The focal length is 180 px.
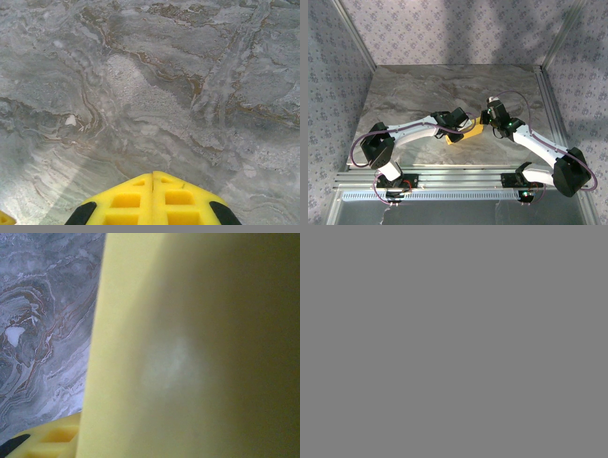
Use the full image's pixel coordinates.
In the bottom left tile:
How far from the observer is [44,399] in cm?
18.3

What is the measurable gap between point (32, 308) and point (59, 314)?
0.092ft

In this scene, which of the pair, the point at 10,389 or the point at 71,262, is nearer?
the point at 71,262

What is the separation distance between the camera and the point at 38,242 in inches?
6.47

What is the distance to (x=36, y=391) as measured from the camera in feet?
0.601

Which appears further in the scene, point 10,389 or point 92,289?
point 10,389

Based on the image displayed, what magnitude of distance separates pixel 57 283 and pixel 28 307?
38 mm

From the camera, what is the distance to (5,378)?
18.6 centimetres

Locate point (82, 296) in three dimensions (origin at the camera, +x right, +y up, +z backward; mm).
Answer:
(-63, 44, -165)

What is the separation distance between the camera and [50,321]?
17.2 cm

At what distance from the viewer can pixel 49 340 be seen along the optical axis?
0.573 ft

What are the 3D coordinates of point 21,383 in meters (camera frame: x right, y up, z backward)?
(-0.133, -0.038, -0.184)

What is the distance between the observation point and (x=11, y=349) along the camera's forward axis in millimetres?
181

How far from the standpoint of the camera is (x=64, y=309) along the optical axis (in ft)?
0.553

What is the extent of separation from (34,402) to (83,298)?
116mm

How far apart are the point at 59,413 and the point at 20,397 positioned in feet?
0.145
